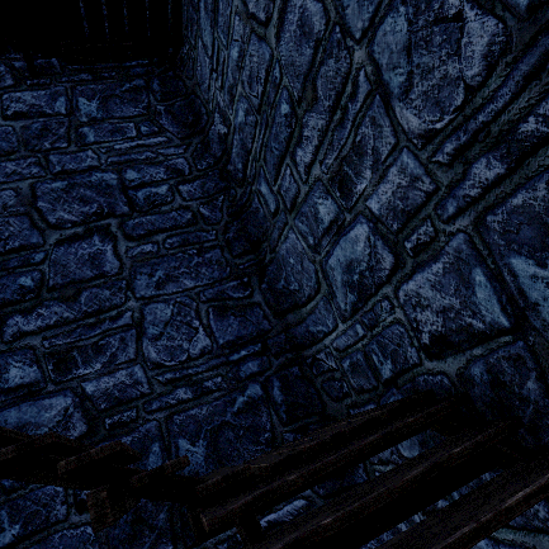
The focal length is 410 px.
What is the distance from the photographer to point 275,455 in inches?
117

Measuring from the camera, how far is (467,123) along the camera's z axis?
81.8 inches

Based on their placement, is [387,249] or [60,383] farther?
[60,383]

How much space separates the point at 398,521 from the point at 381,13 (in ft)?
9.49

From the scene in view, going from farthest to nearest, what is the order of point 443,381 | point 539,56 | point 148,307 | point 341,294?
1. point 148,307
2. point 341,294
3. point 443,381
4. point 539,56

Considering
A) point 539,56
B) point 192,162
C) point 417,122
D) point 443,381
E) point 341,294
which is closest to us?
point 539,56

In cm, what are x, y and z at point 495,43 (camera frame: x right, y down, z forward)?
(100, -105, 183)

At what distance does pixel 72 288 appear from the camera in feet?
15.5

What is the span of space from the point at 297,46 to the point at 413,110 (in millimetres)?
1453

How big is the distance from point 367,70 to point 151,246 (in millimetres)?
3501

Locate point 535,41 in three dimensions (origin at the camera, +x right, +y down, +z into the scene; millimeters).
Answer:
(1081, -970, 1681)

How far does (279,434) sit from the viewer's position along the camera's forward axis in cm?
455

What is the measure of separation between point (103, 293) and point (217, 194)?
2.04m

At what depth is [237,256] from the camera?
17.6 ft

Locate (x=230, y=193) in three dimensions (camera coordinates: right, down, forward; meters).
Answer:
(-0.63, -1.14, 5.64)

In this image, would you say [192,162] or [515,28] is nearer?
[515,28]

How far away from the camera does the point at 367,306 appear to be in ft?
11.2

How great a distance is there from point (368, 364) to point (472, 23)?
105 inches

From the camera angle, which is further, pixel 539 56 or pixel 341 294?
pixel 341 294

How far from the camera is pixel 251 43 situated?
4035mm

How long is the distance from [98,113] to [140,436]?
4.59 metres

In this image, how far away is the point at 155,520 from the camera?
13.0 feet

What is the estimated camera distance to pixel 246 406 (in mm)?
4601
